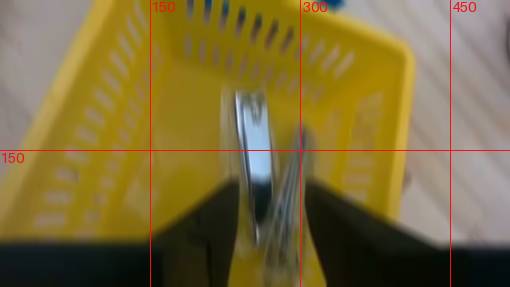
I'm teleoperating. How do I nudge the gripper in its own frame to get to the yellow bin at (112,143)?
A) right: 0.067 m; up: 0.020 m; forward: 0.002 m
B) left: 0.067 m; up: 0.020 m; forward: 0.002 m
B
